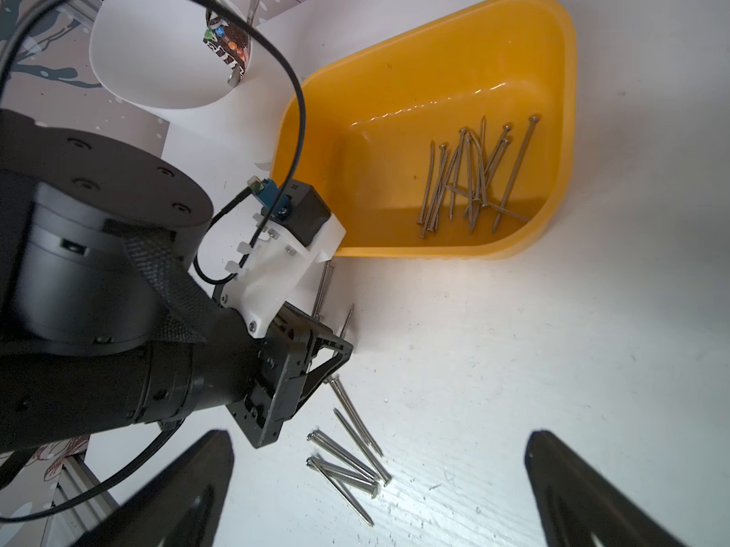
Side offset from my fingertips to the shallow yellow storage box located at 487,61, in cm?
It comes to 8.5 centimetres right.
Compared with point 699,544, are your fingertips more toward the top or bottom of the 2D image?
The fingertips are closer to the top edge than point 699,544.
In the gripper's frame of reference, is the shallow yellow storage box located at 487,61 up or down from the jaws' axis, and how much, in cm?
It's 11.7 centimetres up in the gripper's frame.
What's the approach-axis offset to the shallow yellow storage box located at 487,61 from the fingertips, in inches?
About 8.9 inches.
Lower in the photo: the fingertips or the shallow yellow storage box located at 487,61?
The fingertips are lower in the photo.
